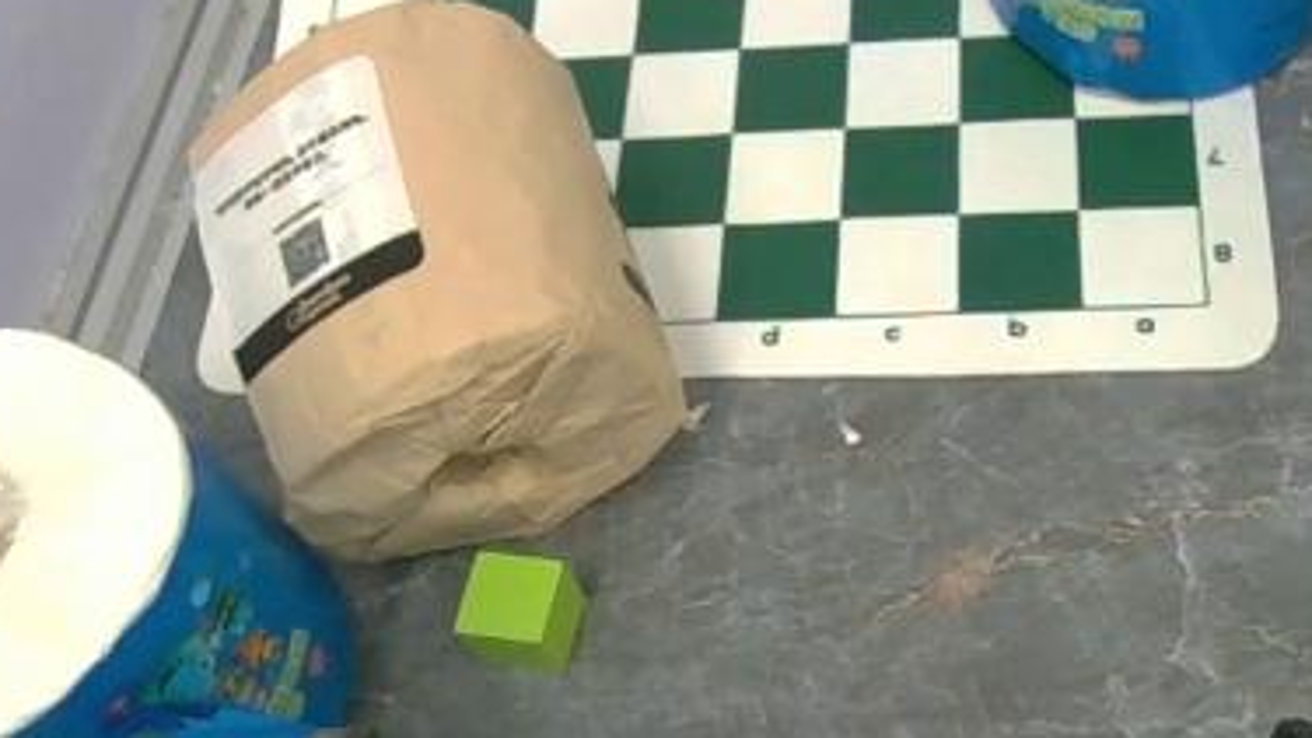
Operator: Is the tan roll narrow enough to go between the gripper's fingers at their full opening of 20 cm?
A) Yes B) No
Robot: A)
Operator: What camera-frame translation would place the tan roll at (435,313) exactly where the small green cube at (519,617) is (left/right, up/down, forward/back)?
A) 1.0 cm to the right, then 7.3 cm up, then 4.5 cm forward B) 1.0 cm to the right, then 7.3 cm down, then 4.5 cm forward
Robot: B)
